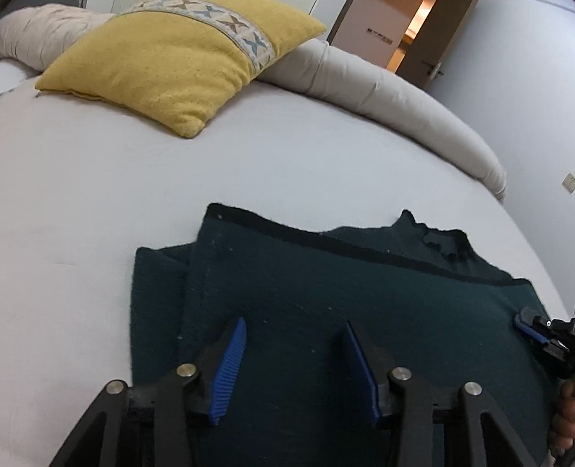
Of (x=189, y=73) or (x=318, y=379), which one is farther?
(x=189, y=73)

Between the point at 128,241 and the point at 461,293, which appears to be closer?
the point at 128,241

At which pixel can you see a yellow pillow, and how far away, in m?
(176, 58), 0.226 m

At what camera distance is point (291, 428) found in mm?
79

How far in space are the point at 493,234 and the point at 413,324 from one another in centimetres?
38.8

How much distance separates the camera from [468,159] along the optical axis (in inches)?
22.71

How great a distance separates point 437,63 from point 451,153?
1.490m

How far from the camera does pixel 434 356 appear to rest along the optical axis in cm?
11.7

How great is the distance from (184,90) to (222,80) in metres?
0.053

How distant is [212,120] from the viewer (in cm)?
27.3

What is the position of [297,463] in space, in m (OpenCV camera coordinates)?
(0.003, 0.089, 0.068)

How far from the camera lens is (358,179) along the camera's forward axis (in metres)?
0.279

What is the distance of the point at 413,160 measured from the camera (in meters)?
0.443

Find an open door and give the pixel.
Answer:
(436, 26)

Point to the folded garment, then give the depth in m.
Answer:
(333, 323), 0.117 m

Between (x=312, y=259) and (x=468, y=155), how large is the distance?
2.314 feet

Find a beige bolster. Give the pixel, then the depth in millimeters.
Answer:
(394, 100), 495 millimeters

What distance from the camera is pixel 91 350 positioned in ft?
0.259

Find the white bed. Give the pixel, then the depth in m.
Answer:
[85, 187], 0.143 m

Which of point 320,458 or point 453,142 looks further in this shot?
point 453,142

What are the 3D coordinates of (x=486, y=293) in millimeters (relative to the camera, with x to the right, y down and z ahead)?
(207, 56, 197)

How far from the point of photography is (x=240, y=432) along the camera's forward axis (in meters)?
0.074
